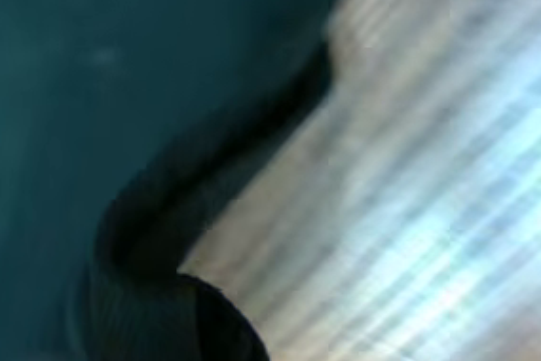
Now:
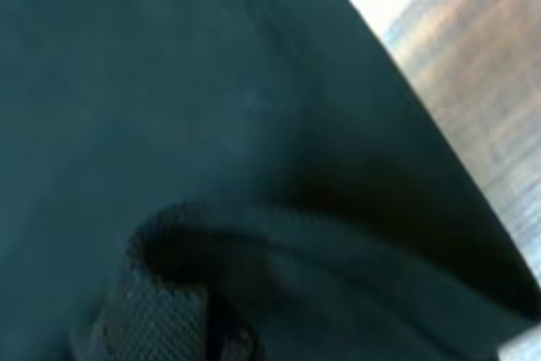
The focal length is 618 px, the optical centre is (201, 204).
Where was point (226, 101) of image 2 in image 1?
out of view
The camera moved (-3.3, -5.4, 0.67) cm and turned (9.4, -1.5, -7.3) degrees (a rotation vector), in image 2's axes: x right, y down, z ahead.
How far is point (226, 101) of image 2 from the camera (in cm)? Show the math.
In image 1: out of view, so can't triangulate
Estimated depth: about 13.3 cm
